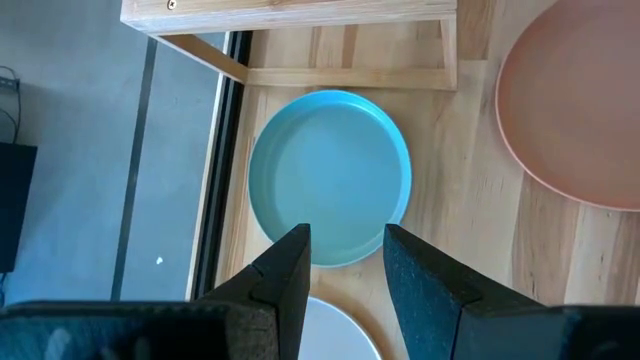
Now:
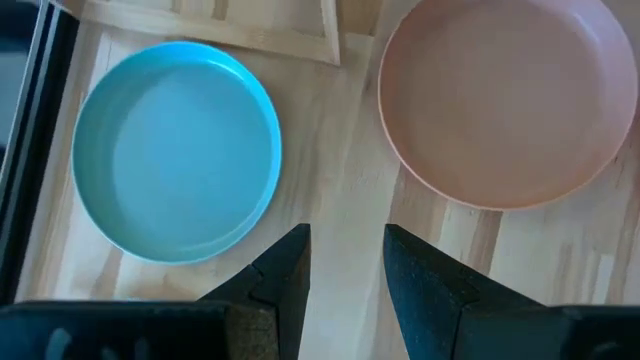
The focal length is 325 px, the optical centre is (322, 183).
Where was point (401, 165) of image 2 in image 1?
[525, 173]
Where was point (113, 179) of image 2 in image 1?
[275, 201]
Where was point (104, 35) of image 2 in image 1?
[261, 93]
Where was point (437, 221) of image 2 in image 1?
[570, 223]
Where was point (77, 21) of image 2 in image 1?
[243, 86]
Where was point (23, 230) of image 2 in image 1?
[216, 242]
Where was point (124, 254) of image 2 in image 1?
hidden
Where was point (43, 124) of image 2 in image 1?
[226, 164]
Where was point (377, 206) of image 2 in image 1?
[504, 212]
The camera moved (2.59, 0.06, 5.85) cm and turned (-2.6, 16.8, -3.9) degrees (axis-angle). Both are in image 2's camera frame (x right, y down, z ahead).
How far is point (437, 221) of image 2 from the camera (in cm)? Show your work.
Same point in image 1: (570, 223)
Lens distortion: small
With the camera's turn undone = (570, 223) rotated by (2.6, -16.8, 3.9) degrees = (441, 214)
Disparity in y = 214 − 221 = -7 px, too small to triangulate
Estimated depth ≈ 26.4 cm
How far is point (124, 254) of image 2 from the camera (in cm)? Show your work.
Same point in image 1: hidden, so can't triangulate
Estimated depth ≈ 29.2 cm
